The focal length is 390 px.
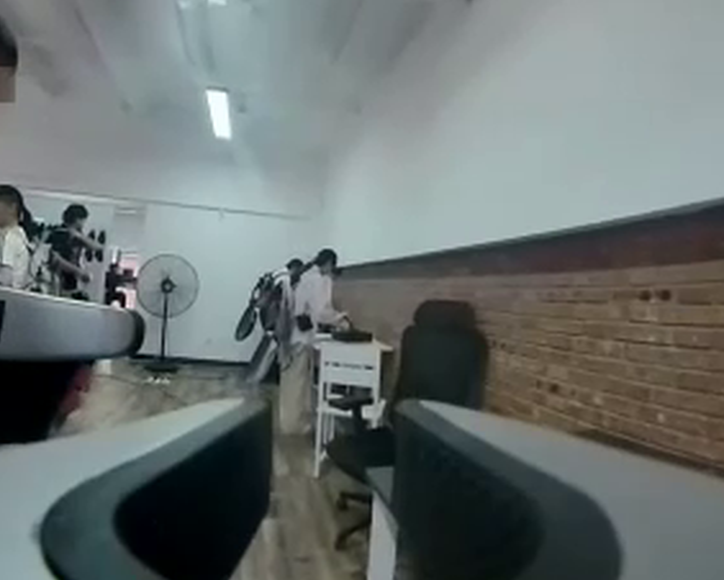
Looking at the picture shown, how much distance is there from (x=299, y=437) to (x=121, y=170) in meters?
4.00

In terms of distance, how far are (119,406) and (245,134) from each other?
3550 millimetres

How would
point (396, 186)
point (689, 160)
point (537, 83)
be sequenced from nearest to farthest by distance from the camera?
point (689, 160) < point (537, 83) < point (396, 186)

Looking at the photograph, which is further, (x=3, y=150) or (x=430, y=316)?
(x=3, y=150)

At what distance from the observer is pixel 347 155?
420.2cm

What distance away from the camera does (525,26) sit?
133.3 cm

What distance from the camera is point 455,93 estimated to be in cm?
192.9

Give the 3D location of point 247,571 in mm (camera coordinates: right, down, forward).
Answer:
(-447, 1195, 1457)

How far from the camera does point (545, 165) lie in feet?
4.30

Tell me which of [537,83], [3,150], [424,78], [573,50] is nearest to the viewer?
[573,50]

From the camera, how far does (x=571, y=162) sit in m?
1.19

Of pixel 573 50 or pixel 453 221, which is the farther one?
pixel 453 221

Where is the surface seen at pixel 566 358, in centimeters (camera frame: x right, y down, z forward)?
(76.4, 27.3, 140.1)

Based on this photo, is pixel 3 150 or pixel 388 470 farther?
pixel 3 150

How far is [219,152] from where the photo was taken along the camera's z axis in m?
4.62

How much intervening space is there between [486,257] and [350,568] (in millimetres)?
1564

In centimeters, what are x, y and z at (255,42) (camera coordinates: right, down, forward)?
(-82.8, -192.7, 255.7)

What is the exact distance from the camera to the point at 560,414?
1405 mm

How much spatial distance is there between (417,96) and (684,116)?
191.5cm

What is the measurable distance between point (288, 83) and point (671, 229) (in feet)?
11.38

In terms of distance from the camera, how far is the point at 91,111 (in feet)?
13.52

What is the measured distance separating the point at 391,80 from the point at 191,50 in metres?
1.63

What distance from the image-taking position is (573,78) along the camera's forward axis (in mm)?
1128
